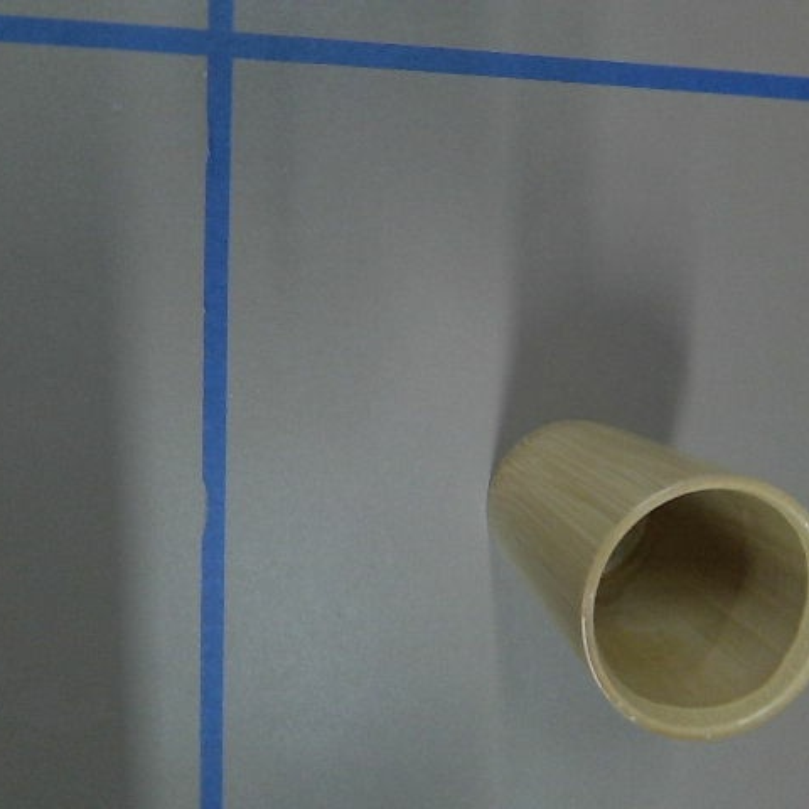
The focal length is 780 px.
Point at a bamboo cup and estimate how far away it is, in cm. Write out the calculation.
Pixel: (683, 573)
Opposite edges: (579, 422), (781, 708)
Span in the image = sqrt((781 - 579)**2 + (708 - 422)**2) = 350 px
Physical span ~ 13.6 cm
Depth = focal length * physical span / span in the image = 780 * 13.6 / 350 = 30.3 cm
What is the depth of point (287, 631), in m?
0.349
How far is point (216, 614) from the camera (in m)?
0.345
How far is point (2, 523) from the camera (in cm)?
32.9
